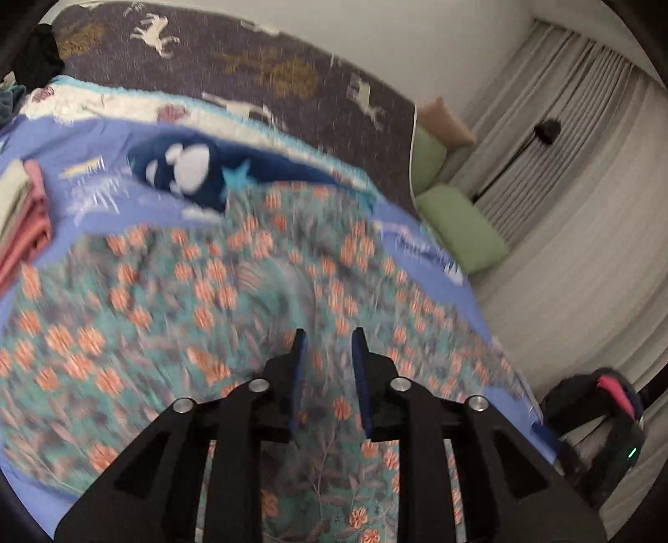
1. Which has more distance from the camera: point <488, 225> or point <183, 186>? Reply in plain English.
When point <183, 186> and point <488, 225> are compared by camera distance, the farther is point <488, 225>.
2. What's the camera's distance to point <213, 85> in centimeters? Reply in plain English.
Judging by eye, point <213, 85> is 64.9 centimetres from the camera.
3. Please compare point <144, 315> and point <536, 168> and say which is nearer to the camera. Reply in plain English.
Measured from the camera, the closer of point <144, 315> and point <536, 168> is point <144, 315>.
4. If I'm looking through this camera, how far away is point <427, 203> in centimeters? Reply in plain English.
Relative to the camera, point <427, 203> sits at a depth of 126.8 centimetres.
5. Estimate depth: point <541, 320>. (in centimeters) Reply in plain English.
Relative to the camera, point <541, 320> sits at a depth of 94.6 centimetres.
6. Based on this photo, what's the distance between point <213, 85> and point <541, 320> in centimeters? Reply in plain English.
The Euclidean distance from point <213, 85> to point <541, 320> measures 172.9 centimetres.
